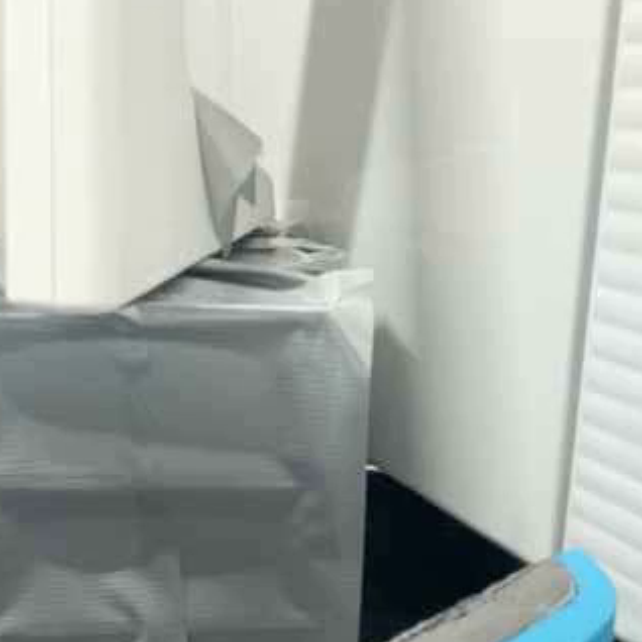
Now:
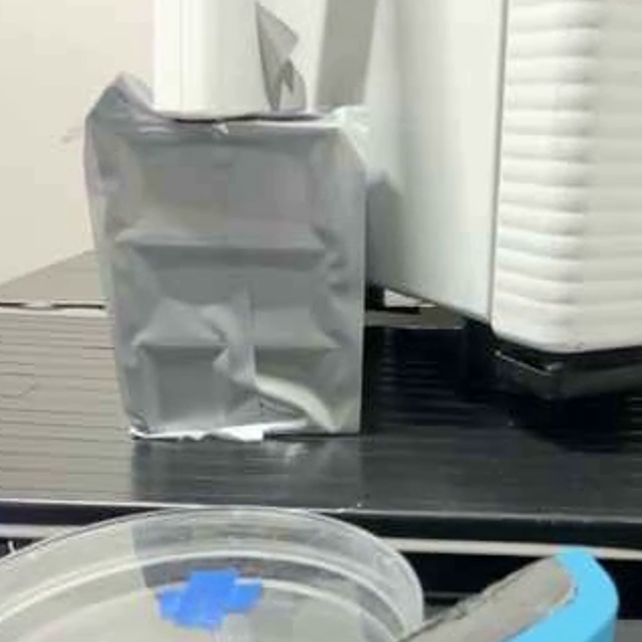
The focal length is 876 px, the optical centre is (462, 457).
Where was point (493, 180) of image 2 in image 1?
[569, 384]
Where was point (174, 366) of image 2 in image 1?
out of view
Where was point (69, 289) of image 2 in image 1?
out of view
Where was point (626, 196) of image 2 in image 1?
out of view
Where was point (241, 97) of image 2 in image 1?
[167, 256]
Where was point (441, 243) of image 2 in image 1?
[473, 443]
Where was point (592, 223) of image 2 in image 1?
out of view
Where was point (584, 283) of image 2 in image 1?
out of view
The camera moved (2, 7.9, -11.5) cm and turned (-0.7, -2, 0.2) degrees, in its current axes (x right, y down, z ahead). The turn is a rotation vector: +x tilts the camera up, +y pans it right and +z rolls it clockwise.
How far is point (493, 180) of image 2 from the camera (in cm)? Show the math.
In image 1: (569, 384)
Lens distortion: small
Corrected for the turn = (569, 384) rotated by (0.7, 2, -0.2) degrees = (600, 372)
Disparity in y = 372 - 180 = 192 px
Pixels from centre = 372 - 457 = -85 px
Depth = (focal length * move down - pixels from centre * move ahead) / disparity = (876 * 7.9 - (-85) * (-11.5)) / 192 = (6920.4 - 977.5) / 192 = 5942.9 / 192 = 31.0 cm
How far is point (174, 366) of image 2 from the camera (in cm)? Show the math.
In image 1: out of view, so can't triangulate
Depth: about 32.4 cm
